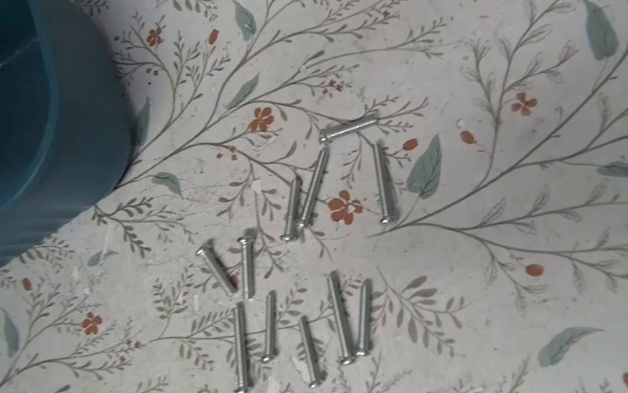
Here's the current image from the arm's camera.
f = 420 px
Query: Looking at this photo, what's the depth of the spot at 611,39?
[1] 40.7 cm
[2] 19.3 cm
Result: 2
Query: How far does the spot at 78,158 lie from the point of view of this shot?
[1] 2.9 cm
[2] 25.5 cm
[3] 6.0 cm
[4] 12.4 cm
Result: 2
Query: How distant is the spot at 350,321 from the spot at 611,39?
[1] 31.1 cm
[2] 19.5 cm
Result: 2
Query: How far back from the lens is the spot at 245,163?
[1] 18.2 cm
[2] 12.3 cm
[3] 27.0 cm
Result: 3
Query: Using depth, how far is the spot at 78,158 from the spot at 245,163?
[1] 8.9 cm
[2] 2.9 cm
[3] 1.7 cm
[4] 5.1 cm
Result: 1
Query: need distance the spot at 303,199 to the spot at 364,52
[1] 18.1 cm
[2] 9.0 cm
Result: 2
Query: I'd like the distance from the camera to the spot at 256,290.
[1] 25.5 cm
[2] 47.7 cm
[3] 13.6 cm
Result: 1
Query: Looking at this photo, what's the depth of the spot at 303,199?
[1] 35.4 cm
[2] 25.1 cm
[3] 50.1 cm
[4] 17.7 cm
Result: 2
